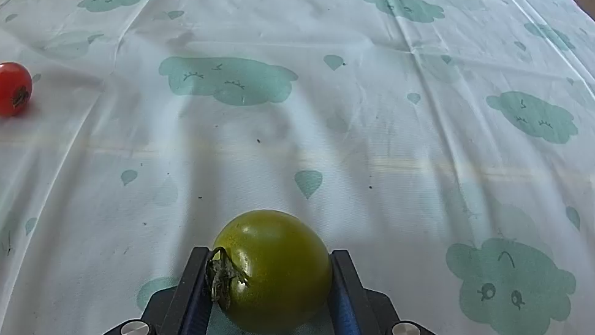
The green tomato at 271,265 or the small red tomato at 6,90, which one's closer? green tomato
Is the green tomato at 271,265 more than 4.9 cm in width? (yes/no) No.
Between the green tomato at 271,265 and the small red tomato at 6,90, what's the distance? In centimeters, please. 16.9
